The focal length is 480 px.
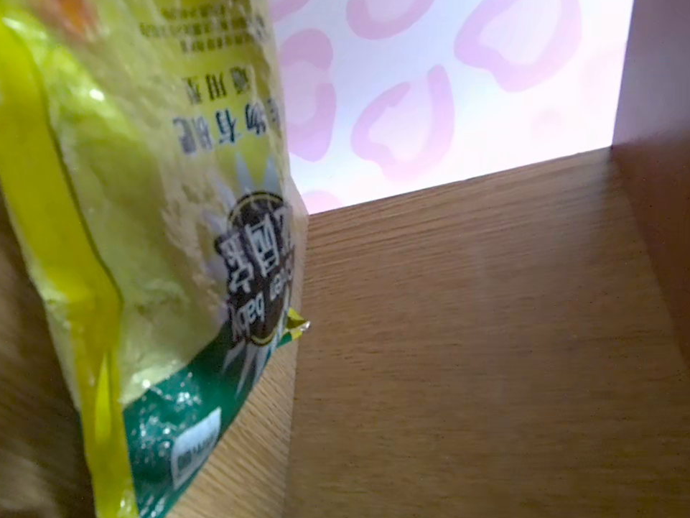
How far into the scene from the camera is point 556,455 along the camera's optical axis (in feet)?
0.61

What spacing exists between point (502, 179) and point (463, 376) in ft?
0.33

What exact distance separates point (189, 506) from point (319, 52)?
30.5cm

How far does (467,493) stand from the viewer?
0.18 m

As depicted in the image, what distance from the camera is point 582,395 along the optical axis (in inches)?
7.80

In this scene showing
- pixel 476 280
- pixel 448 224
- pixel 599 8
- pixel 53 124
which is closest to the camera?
pixel 53 124

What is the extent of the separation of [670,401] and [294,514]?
13.6cm

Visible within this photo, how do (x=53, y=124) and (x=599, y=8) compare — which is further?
(x=599, y=8)

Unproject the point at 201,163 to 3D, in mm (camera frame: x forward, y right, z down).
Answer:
(90, -28, -17)

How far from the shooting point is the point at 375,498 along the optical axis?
0.19m

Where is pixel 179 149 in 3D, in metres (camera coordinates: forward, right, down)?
(0.084, -0.030, -0.018)

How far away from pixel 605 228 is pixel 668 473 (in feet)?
0.31

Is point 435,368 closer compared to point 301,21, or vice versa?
point 435,368

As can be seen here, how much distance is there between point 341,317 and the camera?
0.784 feet

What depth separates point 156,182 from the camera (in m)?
0.08

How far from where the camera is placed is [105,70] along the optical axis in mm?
69

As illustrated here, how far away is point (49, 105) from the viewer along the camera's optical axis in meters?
0.06

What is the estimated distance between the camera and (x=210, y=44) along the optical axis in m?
0.10

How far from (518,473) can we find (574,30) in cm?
24.6

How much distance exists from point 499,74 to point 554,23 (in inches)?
1.35

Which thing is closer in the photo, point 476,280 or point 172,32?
point 172,32

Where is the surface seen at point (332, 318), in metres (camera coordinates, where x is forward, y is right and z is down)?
(0.240, -0.008, 0.028)

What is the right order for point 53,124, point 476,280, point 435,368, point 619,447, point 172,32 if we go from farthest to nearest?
point 476,280, point 435,368, point 619,447, point 172,32, point 53,124
